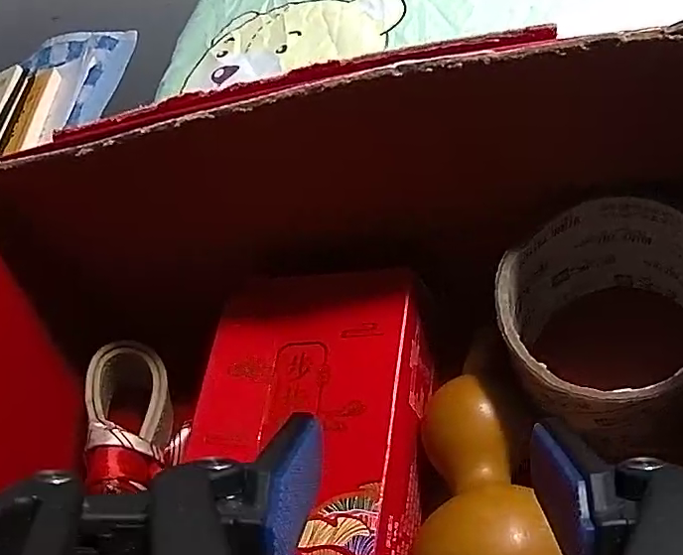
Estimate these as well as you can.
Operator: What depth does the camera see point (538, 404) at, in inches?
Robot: Looks like 8.8 inches.
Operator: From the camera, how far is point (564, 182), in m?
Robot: 0.230 metres from the camera.
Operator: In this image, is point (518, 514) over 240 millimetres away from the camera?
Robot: no
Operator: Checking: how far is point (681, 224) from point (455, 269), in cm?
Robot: Close to 8.4 centimetres.
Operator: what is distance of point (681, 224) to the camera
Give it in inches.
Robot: I'd say 8.8 inches.
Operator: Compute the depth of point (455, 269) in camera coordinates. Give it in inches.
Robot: 10.6 inches.
